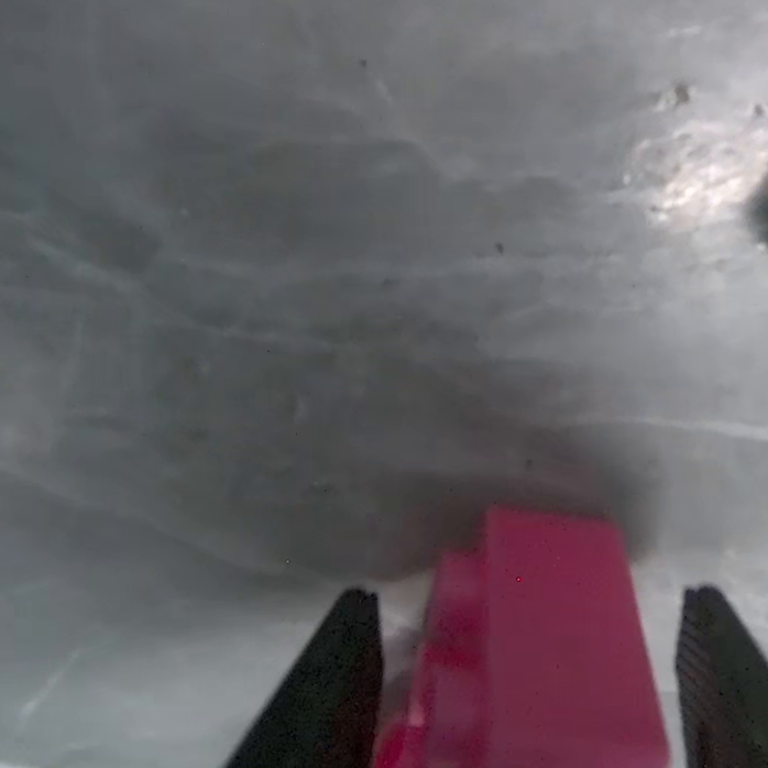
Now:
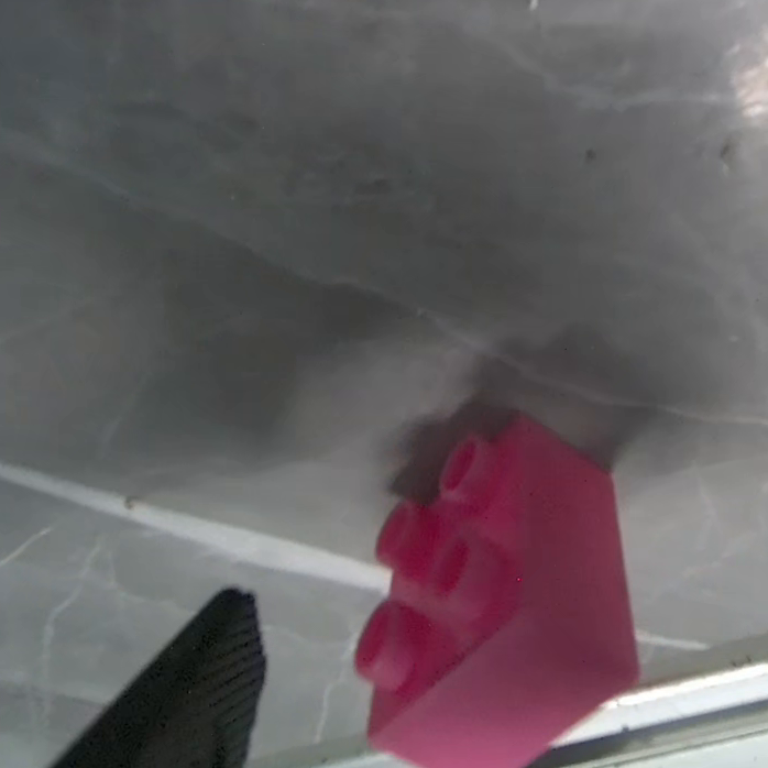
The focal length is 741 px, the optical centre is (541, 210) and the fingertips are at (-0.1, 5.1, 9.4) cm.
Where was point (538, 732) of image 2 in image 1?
out of view
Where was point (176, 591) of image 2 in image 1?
out of view
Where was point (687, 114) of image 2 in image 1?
[620, 432]
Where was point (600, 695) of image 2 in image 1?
out of view
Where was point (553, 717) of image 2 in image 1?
out of view
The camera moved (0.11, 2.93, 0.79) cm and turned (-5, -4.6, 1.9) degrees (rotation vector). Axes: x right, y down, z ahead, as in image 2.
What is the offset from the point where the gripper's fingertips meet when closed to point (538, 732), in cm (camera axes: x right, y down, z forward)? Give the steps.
Match in image 1: out of view, so can't triangulate
Estimated depth ≈ 9.5 cm
Right of the camera ≈ 0.0 cm
Down from the camera ≈ 6.3 cm
Offset = (right, down, depth) − fingertips = (0.0, 6.3, 9.5) − (-0.1, 5.1, 9.4) = (0.1, 1.2, 0.1) cm
If I closed now, would that point be between the fingertips? maybe
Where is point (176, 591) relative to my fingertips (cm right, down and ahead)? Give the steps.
Match in image 1: out of view, so can't triangulate
Estimated depth ≈ 12.5 cm
Right of the camera ≈ -6.2 cm
Down from the camera ≈ 6.0 cm
Offset = (right, down, depth) − fingertips = (-6.2, 6.0, 12.5) − (-0.1, 5.1, 9.4) = (-6.1, 0.9, 3.1) cm
If I closed now, would that point be between the fingertips? no
